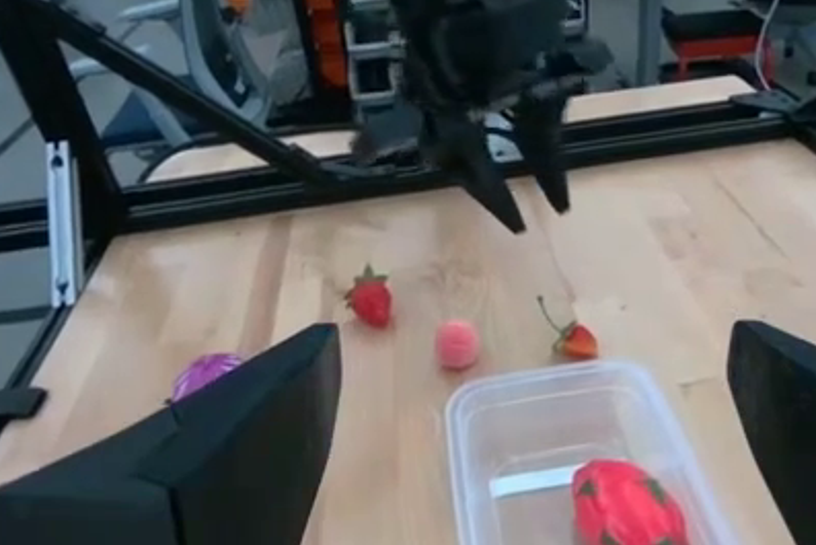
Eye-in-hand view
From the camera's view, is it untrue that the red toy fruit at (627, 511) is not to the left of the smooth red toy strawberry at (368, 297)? no
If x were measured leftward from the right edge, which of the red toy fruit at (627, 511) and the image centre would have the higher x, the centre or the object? the centre
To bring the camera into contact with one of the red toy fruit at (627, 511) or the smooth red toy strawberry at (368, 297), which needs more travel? the smooth red toy strawberry
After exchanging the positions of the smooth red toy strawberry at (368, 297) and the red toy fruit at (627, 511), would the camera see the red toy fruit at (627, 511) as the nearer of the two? no
